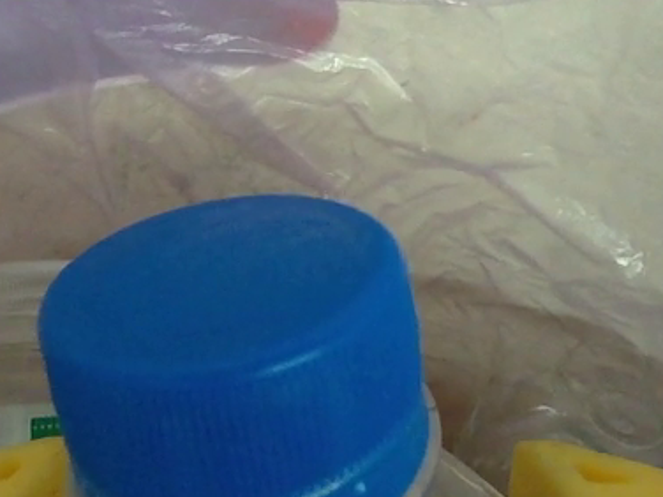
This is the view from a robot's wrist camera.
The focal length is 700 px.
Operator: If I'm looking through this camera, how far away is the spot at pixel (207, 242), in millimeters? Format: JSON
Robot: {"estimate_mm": 74}
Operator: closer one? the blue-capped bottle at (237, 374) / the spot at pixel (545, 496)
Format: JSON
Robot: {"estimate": "blue-capped bottle at (237, 374)"}
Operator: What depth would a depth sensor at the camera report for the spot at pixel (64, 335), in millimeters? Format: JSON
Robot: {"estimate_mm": 63}
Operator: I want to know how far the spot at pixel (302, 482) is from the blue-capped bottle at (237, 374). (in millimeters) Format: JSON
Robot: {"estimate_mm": 12}
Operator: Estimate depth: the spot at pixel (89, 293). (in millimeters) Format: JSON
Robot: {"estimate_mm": 69}
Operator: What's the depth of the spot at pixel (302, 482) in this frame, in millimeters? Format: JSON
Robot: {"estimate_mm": 62}
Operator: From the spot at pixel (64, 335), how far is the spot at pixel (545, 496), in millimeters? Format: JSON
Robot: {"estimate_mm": 55}
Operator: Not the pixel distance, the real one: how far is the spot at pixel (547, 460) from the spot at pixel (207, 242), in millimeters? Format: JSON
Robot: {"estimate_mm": 47}
